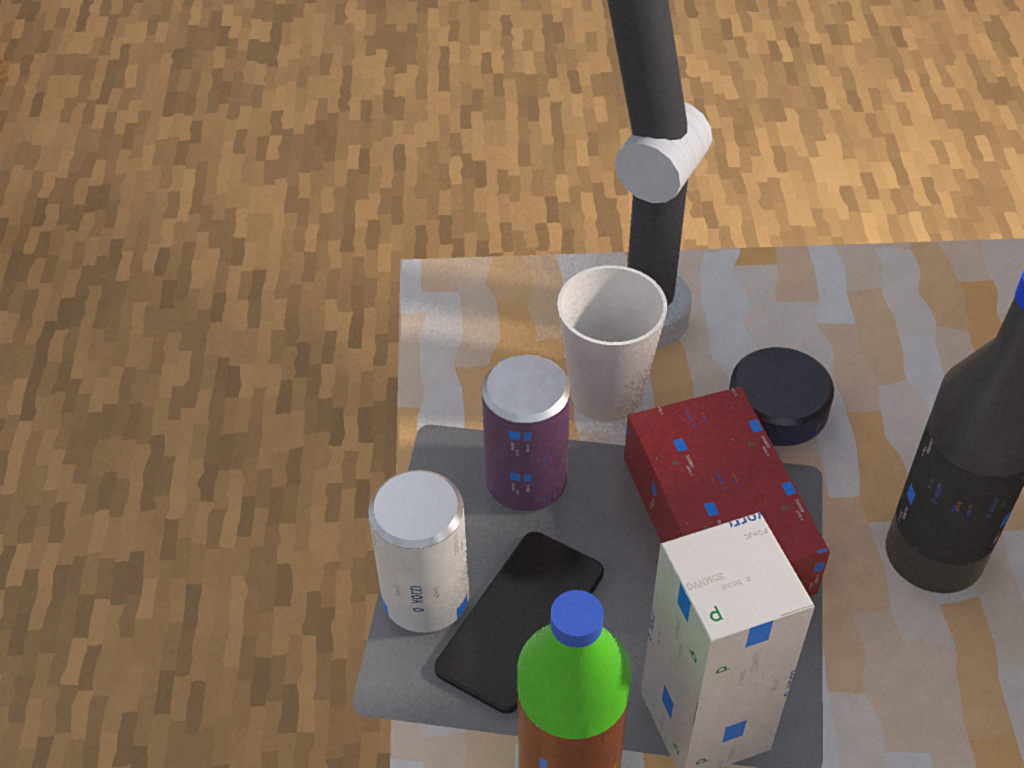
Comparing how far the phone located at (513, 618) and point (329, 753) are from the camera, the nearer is the phone located at (513, 618).
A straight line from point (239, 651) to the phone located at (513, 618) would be 87.4 cm long.
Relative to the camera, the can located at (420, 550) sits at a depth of 92.7 cm.
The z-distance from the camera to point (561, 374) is 101.8 cm.
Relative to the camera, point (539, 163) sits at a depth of 240.7 cm.
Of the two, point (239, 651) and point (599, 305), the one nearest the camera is point (599, 305).
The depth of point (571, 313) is 111.5 cm.
